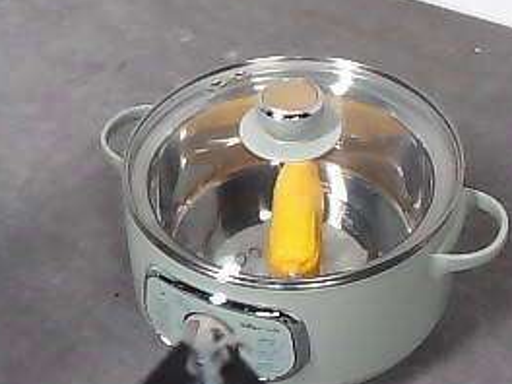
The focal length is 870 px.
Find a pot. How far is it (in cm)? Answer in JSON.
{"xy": [303, 284], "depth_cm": 53.8}
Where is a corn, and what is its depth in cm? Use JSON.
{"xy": [293, 222], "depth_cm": 62.9}
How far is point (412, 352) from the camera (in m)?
0.66
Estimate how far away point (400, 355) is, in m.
0.61
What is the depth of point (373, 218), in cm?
69.2
